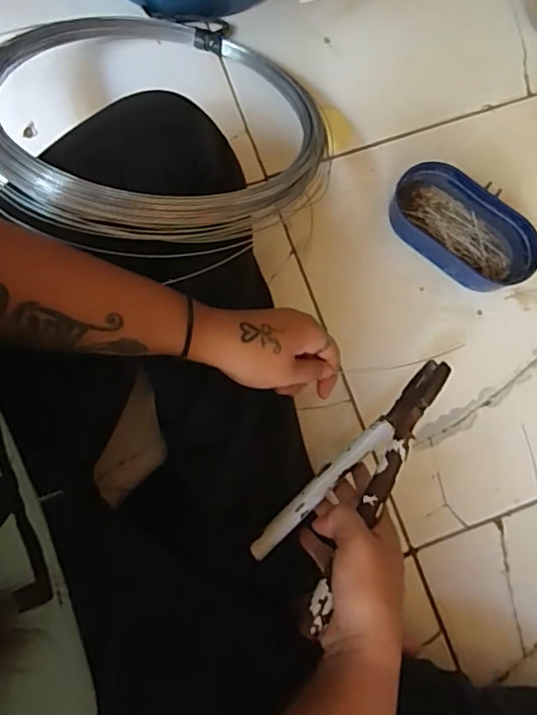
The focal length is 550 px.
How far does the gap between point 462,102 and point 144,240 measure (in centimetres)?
43.2

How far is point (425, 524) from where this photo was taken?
556 mm

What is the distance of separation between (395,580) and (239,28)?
589mm

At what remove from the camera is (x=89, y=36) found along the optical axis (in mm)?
551

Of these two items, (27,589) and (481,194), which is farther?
(481,194)

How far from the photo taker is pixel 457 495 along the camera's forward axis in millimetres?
559

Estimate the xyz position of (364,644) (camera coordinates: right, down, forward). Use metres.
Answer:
(0.054, 0.159, 0.349)

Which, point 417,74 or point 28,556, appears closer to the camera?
point 28,556

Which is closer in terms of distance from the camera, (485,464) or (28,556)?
(28,556)

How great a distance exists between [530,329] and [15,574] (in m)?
0.53

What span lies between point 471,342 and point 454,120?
0.849 ft

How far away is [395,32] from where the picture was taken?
2.028 ft

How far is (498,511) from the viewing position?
559 millimetres

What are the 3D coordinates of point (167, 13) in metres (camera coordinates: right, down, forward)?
(-0.118, -0.405, 0.576)

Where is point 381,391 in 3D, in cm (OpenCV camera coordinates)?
(11.1, 2.4, 56.2)

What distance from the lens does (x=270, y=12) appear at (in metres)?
0.59

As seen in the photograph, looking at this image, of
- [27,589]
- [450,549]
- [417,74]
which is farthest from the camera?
[417,74]

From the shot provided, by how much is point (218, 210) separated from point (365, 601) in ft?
0.95

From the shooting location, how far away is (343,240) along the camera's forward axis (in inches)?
22.83

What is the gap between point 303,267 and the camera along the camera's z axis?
1.872 feet

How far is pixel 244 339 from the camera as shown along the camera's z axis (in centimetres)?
37.5

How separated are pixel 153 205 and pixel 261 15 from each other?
353 mm

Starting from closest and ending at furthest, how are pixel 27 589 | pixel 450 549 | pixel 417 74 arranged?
1. pixel 27 589
2. pixel 450 549
3. pixel 417 74
